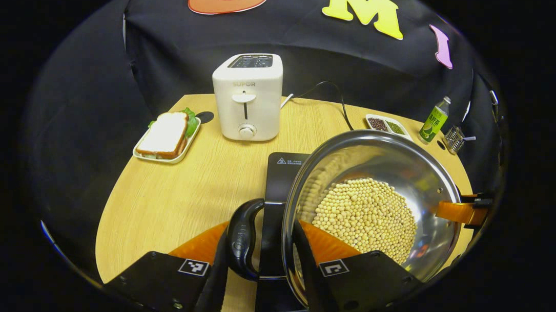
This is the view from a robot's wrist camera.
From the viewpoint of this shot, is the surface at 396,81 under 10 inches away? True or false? False
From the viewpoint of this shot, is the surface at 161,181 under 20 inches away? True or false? True
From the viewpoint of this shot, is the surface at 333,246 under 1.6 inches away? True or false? False
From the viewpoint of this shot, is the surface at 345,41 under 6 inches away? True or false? False
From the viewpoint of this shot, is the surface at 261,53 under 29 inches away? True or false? True
